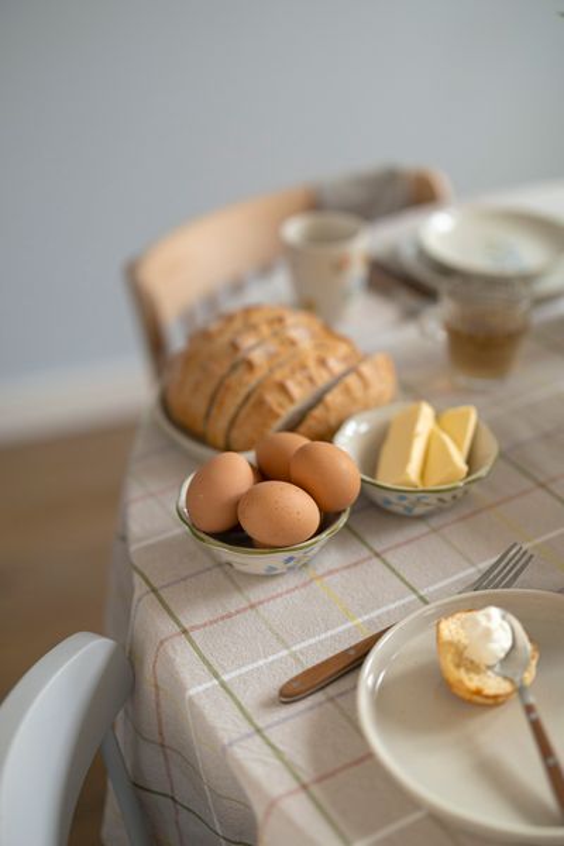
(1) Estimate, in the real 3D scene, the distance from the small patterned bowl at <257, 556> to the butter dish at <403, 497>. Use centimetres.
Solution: 12.2 centimetres
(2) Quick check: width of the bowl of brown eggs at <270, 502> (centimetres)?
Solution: 12.3 centimetres
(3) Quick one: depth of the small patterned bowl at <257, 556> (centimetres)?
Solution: 93.1 centimetres
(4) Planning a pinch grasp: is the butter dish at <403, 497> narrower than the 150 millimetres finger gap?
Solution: yes
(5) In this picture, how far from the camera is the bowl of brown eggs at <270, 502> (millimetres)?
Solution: 923 millimetres
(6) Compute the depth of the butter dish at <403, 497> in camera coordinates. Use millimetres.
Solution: 984 millimetres
